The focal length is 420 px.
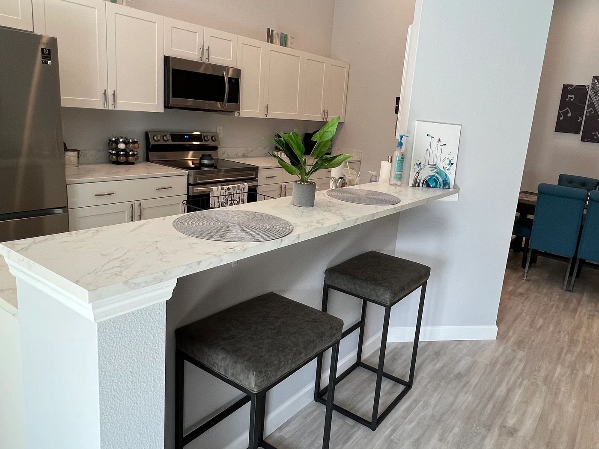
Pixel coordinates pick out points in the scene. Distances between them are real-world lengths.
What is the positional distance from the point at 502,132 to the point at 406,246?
3.14 ft

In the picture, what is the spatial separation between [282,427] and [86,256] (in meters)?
1.48

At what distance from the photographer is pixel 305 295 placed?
211cm

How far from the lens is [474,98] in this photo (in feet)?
8.46

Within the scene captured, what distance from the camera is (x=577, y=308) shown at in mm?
3738

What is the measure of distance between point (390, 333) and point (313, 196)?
63.9 inches

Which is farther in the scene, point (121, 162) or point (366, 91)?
point (366, 91)

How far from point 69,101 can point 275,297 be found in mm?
2297

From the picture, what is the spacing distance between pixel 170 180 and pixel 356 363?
80.1 inches

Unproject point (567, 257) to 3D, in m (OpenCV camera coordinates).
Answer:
(2.60, 0.30, 4.07)

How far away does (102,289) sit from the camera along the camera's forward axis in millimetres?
847

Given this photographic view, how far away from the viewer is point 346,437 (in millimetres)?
2101

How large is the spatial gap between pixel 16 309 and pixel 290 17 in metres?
4.52

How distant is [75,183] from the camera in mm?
2886

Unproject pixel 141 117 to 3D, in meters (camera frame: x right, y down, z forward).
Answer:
(-1.43, -0.98, 3.79)

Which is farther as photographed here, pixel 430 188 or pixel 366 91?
pixel 366 91

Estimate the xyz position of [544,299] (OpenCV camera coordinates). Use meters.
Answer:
(2.23, 0.67, 3.86)

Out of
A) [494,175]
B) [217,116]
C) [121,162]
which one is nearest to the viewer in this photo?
[494,175]

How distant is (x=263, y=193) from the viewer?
4347 mm

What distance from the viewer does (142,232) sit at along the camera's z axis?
126 centimetres

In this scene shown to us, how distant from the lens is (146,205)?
132 inches

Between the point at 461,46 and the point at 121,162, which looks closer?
the point at 461,46

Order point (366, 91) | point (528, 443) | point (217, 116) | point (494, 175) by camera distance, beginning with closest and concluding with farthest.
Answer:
point (528, 443), point (494, 175), point (217, 116), point (366, 91)
